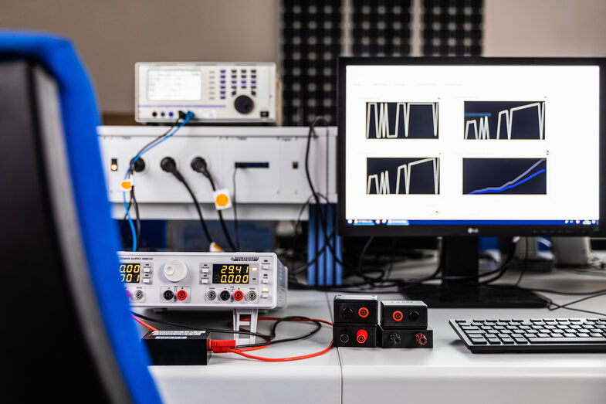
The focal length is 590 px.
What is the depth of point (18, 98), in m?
0.539
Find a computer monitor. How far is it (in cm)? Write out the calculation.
Pixel: (470, 157)
Edge pixels: (338, 159), (602, 154)
Apparent size = √((602 − 338)² + (159 − 154)²) = 264 px
True size ≈ 51.4 cm
Depth = focal length × true size / apparent size = 590 × 51.4 / 264 = 114.9 cm
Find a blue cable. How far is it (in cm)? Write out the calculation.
Pixel: (136, 159)
Edge pixels: (133, 250), (188, 111)
Apparent size = √((188 − 133)² + (250 − 111)²) = 149 px
True size ≈ 32.3 cm
Depth = focal length × true size / apparent size = 590 × 32.3 / 149 = 127.9 cm
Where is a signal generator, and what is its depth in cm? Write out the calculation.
Pixel: (205, 92)
Edge pixels: (136, 92), (276, 92)
Apparent size = 276 − 136 = 140 px
True size ≈ 30.6 cm
Depth = focal length × true size / apparent size = 590 × 30.6 / 140 = 129.0 cm
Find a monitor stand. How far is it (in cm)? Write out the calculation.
Pixel: (468, 282)
Edge pixels: (401, 286), (545, 302)
Apparent size = √((545 − 401)² + (302 − 286)²) = 145 px
True size ≈ 29.8 cm
Depth = focal length × true size / apparent size = 590 × 29.8 / 145 = 121.3 cm
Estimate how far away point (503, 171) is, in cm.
114.6
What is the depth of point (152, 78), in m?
1.283
